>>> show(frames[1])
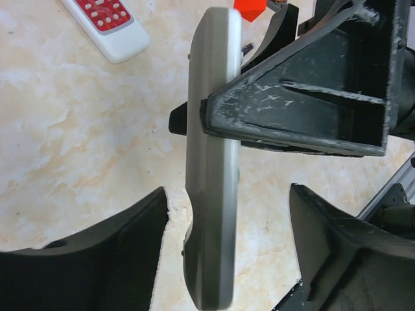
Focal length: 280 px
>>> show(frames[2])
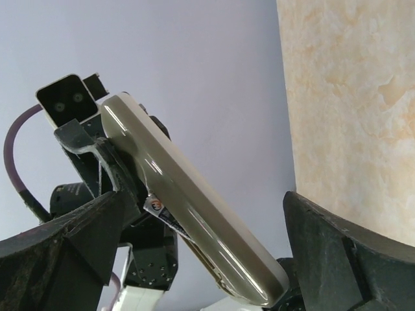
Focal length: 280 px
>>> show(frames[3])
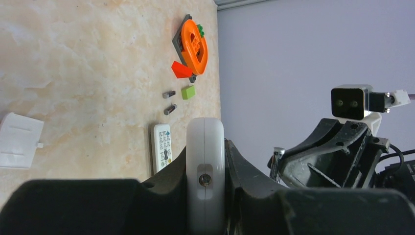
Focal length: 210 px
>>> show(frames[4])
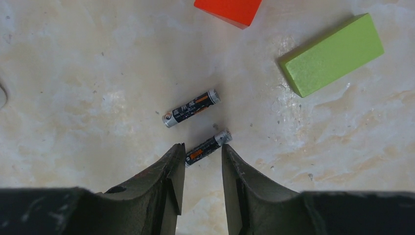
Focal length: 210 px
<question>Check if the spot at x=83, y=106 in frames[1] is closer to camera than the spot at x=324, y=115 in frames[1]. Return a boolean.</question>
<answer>False</answer>
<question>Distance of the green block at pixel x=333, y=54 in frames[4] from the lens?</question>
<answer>Looks like 12.0 centimetres.</answer>
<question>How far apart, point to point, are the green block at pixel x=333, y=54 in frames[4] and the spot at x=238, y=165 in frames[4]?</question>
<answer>Just about 8.5 centimetres.</answer>
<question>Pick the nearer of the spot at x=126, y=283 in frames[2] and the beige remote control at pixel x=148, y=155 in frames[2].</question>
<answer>the beige remote control at pixel x=148, y=155 in frames[2]</answer>
